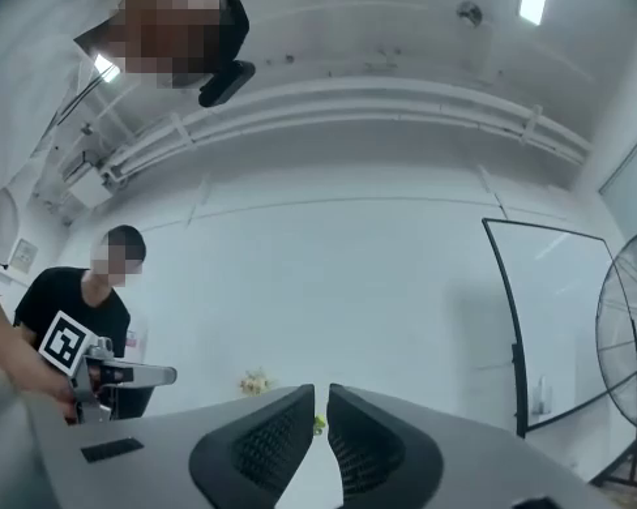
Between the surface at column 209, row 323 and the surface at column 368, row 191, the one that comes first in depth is the surface at column 209, row 323.
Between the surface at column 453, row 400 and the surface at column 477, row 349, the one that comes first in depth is the surface at column 453, row 400.
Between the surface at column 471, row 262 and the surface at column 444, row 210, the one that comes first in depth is the surface at column 471, row 262.
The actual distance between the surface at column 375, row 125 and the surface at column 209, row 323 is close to 96.1 inches.
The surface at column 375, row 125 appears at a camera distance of 79.6 inches.
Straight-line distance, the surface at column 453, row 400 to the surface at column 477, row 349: 11.3 inches.
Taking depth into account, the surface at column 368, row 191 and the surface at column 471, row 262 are 33.6 inches apart.
